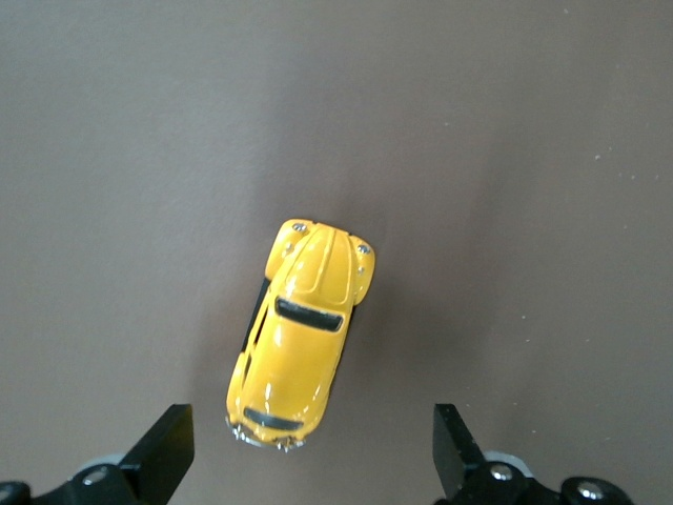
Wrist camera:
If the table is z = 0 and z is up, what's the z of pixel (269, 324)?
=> Its height is 1.3 inches.
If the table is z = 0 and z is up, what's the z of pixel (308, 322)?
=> Its height is 1.3 inches.
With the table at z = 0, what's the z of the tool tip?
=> The drop is 1.7 inches.
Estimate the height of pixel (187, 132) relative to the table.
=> It's 0.0 inches up.
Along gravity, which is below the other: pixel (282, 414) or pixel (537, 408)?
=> Pixel (537, 408) is lower.
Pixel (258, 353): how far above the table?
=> Its height is 1.3 inches.
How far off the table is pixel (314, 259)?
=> It's 1.0 inches up.
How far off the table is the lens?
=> It's 7.9 inches up.
